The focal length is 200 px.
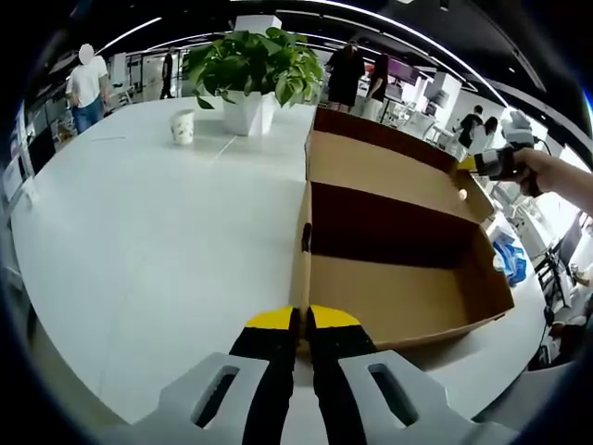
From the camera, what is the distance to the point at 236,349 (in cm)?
6.3

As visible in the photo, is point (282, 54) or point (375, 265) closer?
point (375, 265)

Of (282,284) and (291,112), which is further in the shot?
(291,112)

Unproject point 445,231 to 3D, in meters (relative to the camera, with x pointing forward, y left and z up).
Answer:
(0.231, -0.206, -0.015)

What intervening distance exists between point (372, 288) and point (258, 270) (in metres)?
0.14

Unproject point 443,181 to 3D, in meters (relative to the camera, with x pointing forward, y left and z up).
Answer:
(0.286, -0.255, 0.072)

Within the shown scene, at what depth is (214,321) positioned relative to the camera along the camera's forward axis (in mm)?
165

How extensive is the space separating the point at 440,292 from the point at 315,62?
1.980 feet

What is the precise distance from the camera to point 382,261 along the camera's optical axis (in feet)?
0.80

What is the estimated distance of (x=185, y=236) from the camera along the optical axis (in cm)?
22.7

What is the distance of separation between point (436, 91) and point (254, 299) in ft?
13.92

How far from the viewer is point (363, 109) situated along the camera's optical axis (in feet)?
8.13

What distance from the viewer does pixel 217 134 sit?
46.3cm

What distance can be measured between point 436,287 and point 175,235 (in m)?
0.38

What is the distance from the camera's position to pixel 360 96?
2.42m

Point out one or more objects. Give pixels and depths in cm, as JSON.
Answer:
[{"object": "lid", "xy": [389, 165], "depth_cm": 27.2}, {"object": "box", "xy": [398, 287], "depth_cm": 22.0}]

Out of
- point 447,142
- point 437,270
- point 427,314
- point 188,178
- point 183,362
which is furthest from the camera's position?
point 447,142

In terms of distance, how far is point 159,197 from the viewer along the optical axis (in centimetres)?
26.5
